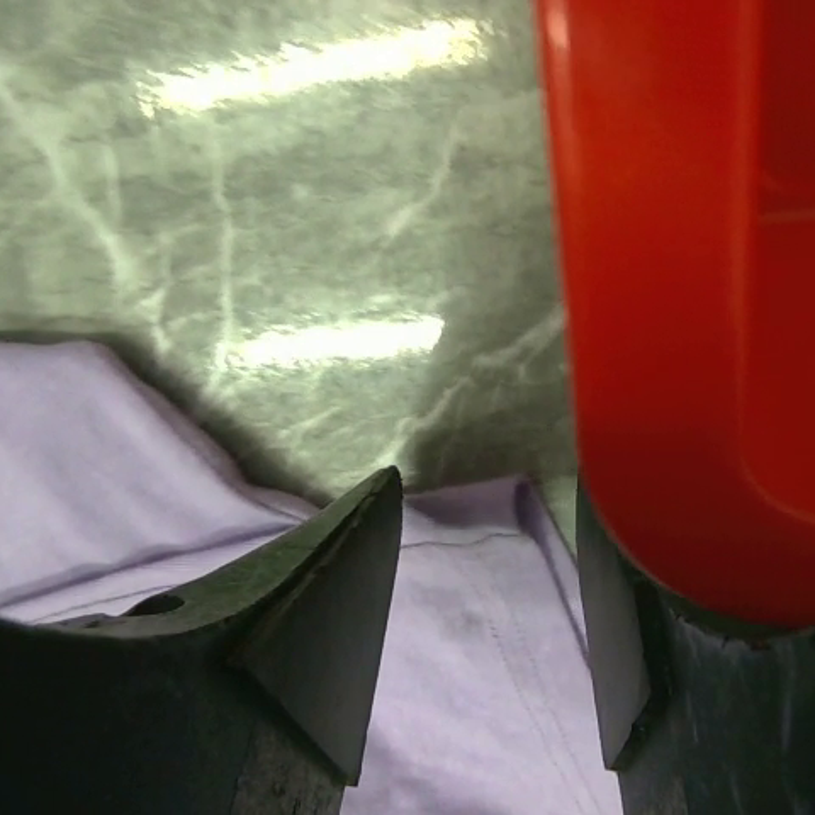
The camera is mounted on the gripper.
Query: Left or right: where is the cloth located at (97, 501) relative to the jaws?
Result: left
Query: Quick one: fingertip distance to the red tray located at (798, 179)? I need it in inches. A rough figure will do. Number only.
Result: 3
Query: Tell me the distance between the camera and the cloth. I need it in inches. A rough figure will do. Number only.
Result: 7
